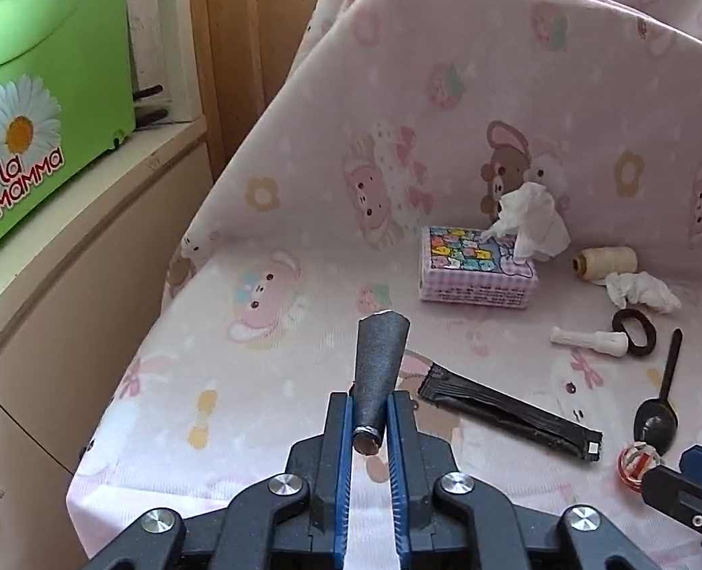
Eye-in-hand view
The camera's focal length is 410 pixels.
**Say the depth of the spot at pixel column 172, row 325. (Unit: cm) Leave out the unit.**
24.5

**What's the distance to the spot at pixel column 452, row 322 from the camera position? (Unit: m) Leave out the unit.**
0.245

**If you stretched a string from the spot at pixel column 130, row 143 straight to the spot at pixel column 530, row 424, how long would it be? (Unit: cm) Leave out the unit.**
51.4

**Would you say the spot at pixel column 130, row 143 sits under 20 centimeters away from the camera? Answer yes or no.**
no

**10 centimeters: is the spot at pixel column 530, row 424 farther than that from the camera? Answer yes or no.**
yes

